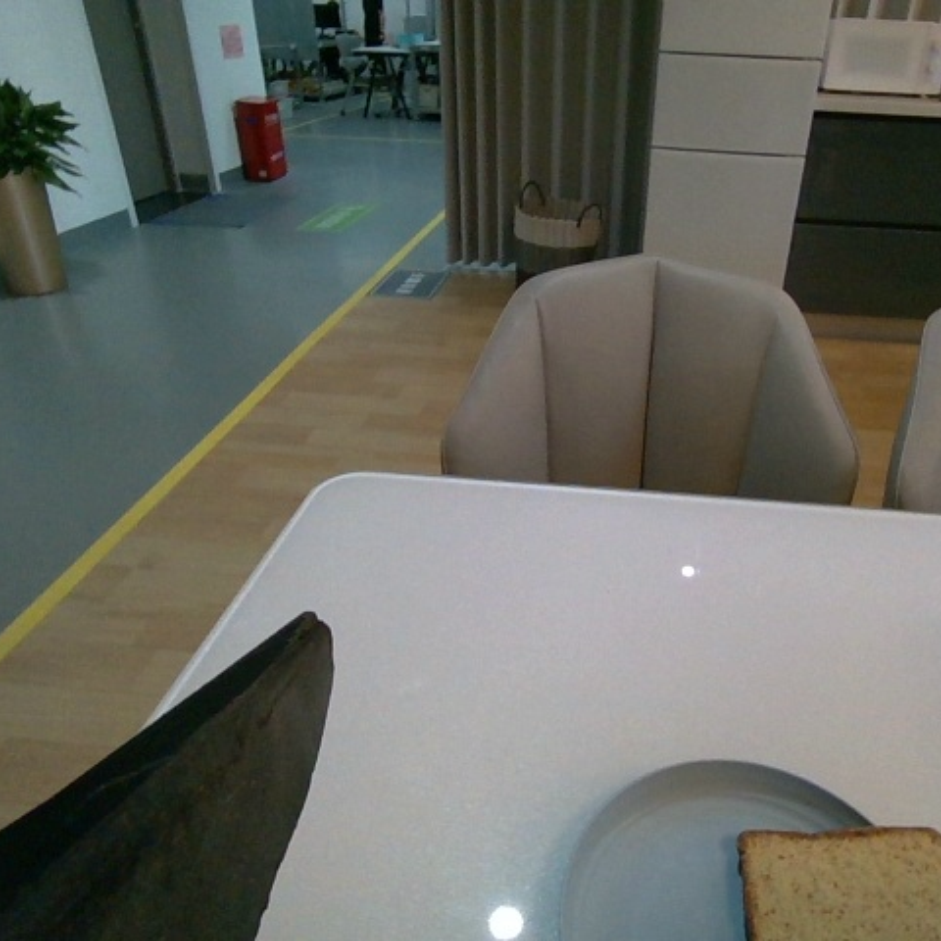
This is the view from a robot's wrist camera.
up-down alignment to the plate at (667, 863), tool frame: 34.2 cm down.
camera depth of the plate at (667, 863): 44.5 cm.
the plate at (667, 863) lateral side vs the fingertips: Right.
